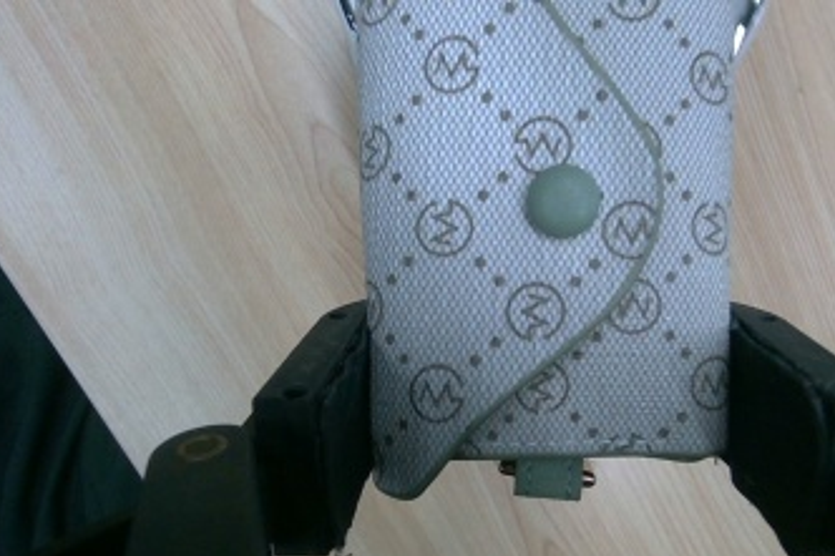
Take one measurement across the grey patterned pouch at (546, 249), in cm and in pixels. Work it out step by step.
Physical span ≈ 5.4 cm
Edge pixels: (368, 249), (728, 249)
Span in pixels = 728 - 368 = 360 px
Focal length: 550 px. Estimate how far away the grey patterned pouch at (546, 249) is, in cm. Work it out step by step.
Depth = focal length × physical span / span in pixels = 550 × 5.4 / 360 = 8.2 cm
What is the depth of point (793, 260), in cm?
27.2
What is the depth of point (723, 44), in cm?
8.0
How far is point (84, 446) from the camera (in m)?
0.273
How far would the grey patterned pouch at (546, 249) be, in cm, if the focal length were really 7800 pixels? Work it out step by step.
Depth = focal length × physical span / span in pixels = 7800 × 5.4 / 360 = 117.0 cm
